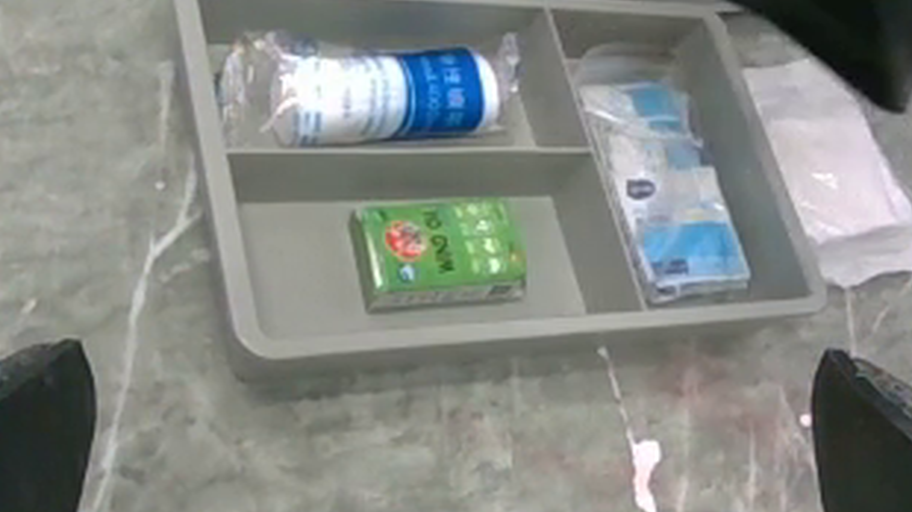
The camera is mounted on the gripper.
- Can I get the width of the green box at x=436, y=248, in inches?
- ~1.5 in.
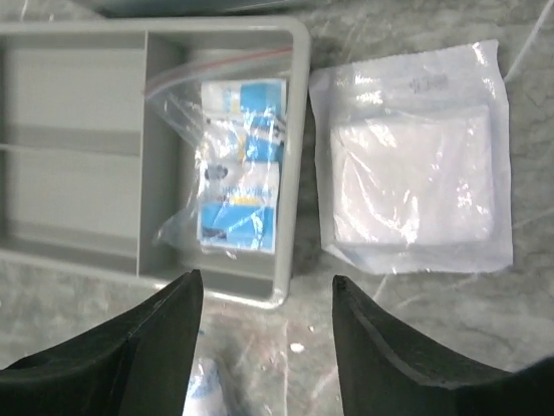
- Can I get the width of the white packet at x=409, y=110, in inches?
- ~3.7 in.
